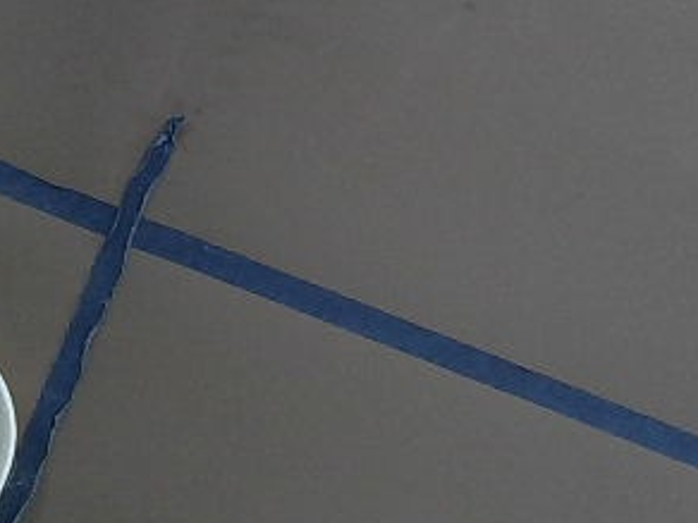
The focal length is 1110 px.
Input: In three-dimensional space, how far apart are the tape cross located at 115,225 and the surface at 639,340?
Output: About 6.9 in
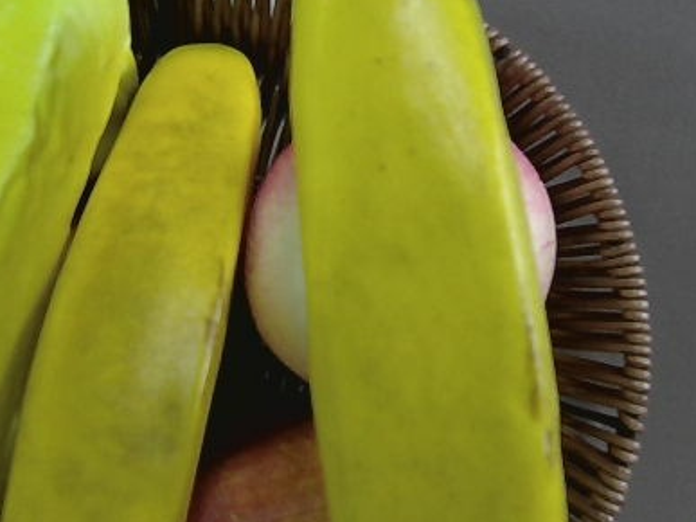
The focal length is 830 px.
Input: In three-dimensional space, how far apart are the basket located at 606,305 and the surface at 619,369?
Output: About 0.7 in
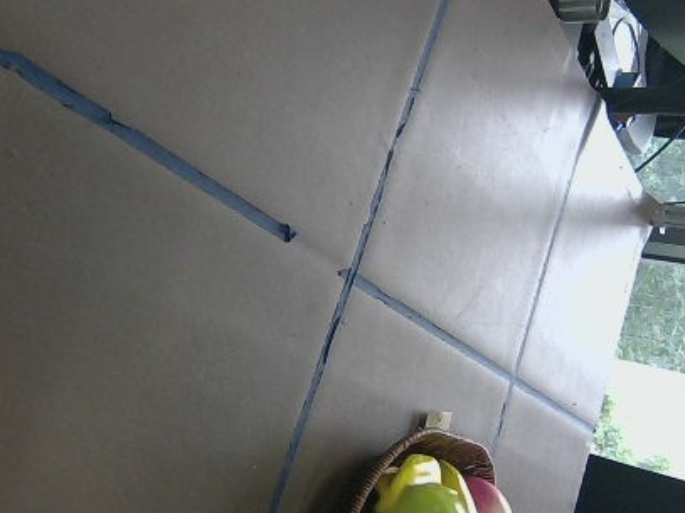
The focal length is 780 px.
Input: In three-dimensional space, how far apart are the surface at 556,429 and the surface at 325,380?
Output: About 23.7 in
